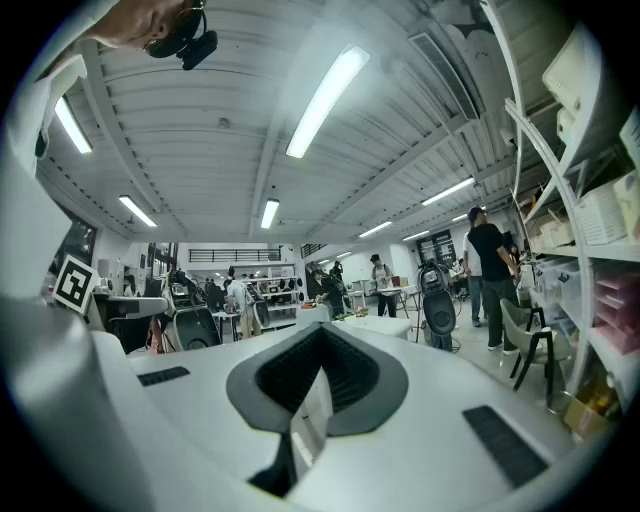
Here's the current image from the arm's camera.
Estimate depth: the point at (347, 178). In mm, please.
2609 mm, roughly.
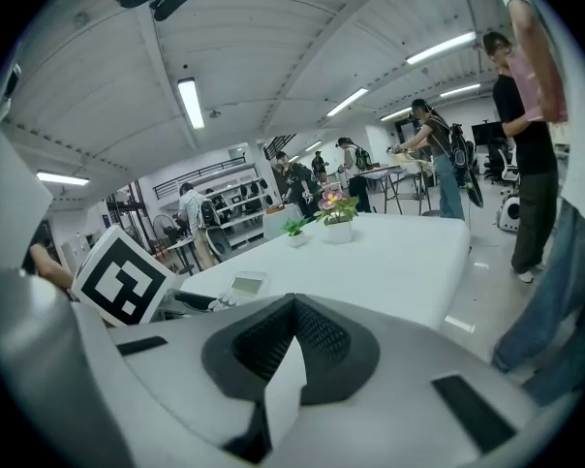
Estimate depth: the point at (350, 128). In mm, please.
3852 mm, roughly.
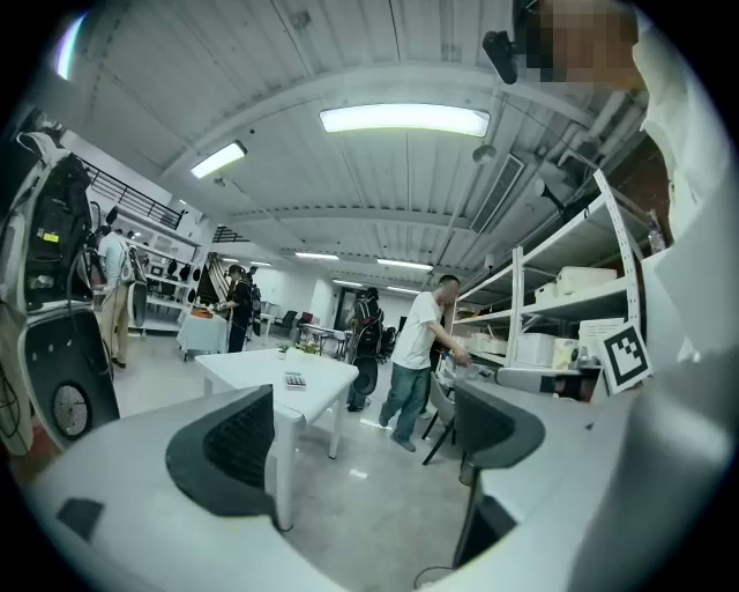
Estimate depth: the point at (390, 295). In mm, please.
5626 mm, roughly.
